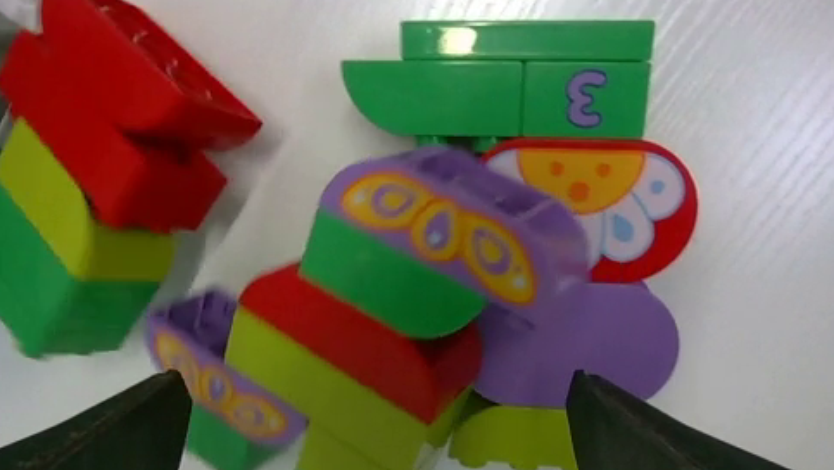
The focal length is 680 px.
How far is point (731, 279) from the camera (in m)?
0.210
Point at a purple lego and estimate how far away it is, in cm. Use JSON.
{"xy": [185, 332], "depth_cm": 19.4}
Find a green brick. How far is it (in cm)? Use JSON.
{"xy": [56, 311], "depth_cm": 19.8}
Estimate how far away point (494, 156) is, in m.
0.178
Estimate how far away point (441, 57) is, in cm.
17.6
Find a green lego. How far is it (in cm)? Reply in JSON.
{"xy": [427, 38], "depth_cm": 17.7}
